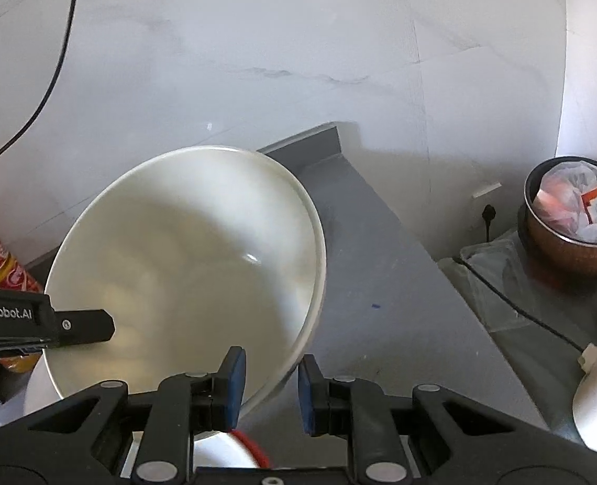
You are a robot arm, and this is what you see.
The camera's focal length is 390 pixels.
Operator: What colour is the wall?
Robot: White with grey veins
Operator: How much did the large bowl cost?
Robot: Can't tell from the photo
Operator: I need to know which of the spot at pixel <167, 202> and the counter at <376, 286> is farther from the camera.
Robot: counter at <376, 286>
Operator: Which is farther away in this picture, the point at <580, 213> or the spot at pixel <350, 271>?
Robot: point at <580, 213>
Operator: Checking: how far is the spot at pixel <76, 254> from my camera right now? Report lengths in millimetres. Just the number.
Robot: 180
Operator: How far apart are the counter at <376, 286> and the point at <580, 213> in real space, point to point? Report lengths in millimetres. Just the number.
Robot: 416
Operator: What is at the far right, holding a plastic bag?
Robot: A round metal pot
